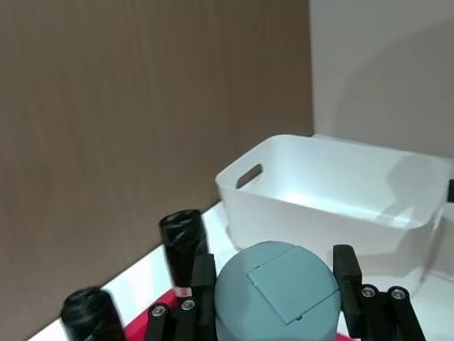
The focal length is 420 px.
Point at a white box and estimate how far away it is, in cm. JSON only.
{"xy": [316, 193], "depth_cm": 73.2}
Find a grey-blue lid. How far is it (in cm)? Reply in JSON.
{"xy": [275, 290], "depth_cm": 16.8}
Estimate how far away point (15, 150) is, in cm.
46.4
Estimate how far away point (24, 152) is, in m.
0.472
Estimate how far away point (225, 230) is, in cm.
68.1
